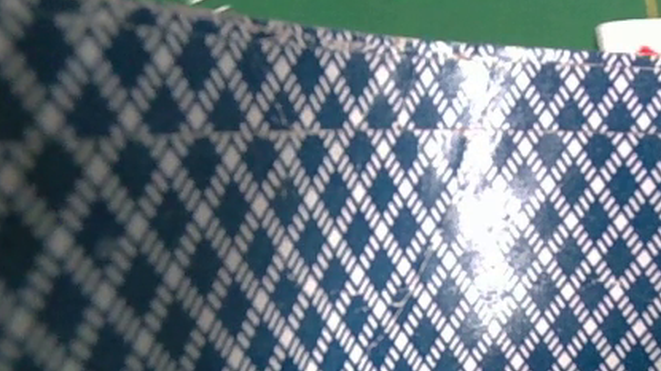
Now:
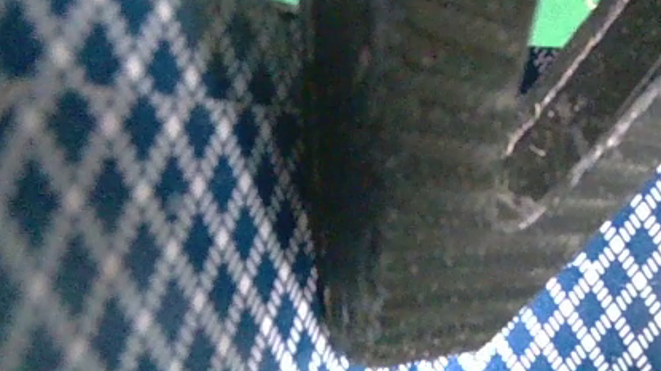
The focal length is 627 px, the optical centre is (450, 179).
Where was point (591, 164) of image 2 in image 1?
moved
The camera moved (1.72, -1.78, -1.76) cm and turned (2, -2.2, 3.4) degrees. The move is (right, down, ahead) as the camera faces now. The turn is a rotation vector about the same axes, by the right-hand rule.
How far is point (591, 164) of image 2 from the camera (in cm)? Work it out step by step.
Same point in image 1: it moved, so can't triangulate
Depth by eye ~ 4.7 cm
